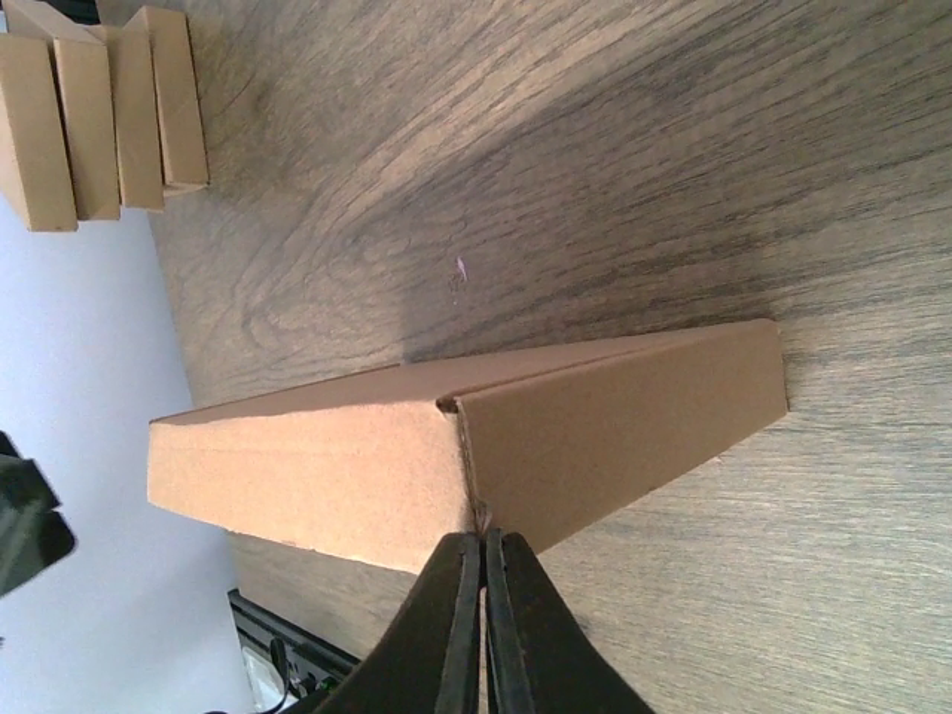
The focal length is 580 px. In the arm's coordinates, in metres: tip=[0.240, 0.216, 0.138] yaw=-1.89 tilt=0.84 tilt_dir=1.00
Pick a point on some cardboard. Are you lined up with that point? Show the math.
Cardboard: at (359, 467)
Spot straight below the gripper: (605, 499)
Error right in the image ≈ -0.033 m
Error up in the image ≈ 0.007 m
Image right, in the arm's axes = (cos(yaw), sin(yaw)) = (cos(-1.89), sin(-1.89)) = (-0.314, -0.949)
Image up, in the arm's axes = (-sin(yaw), cos(yaw)) = (0.949, -0.314)
Move = error right × image right + error up × image up = -0.033 × (-0.314, -0.949) + 0.007 × (0.949, -0.314) = (0.017, 0.029) m
Goal = tip + move = (0.240, 0.216) + (0.017, 0.029) = (0.257, 0.245) m
Length of the move = √(0.017² + 0.029²) = 0.034 m
Lined up (within 0.02 m)? 0.034 ≥ 0.02, so no
